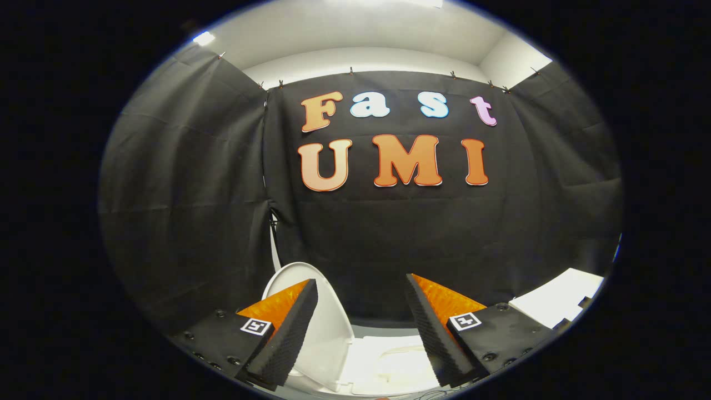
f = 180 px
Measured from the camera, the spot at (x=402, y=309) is 107.7 cm away.
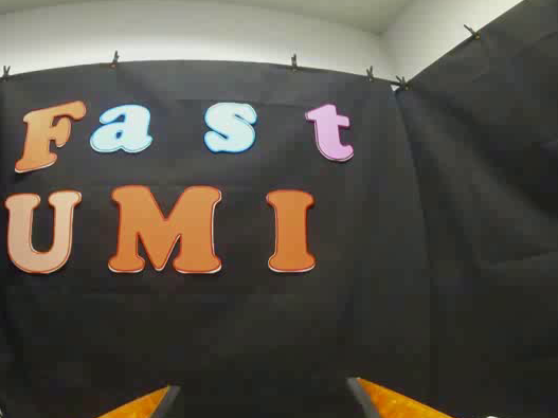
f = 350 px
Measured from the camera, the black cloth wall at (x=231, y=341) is 107.1 cm away.
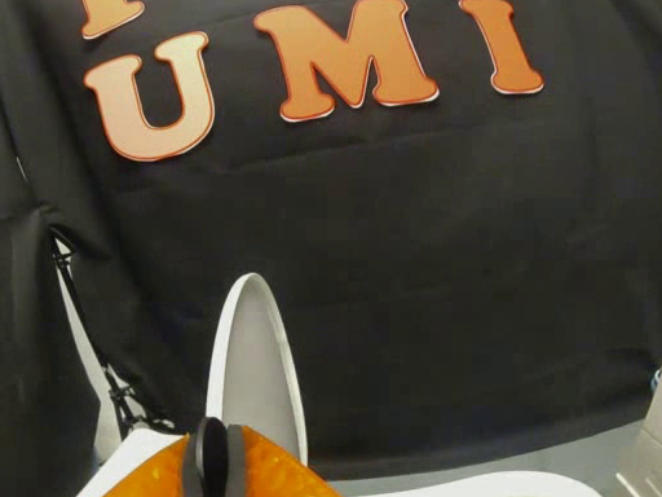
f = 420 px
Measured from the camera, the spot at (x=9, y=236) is 82.8 cm away.
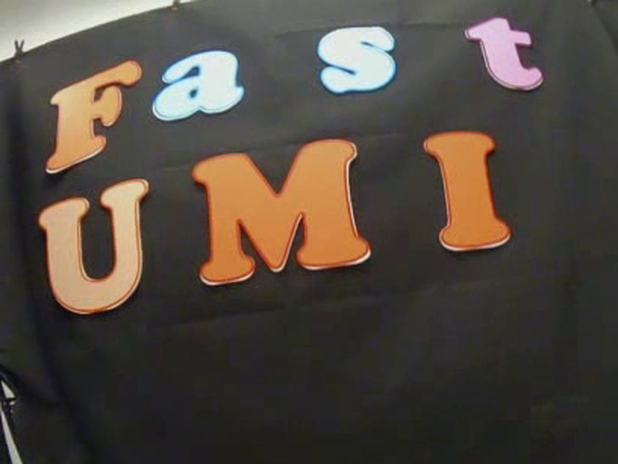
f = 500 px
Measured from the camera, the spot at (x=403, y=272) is 109.0 cm away.
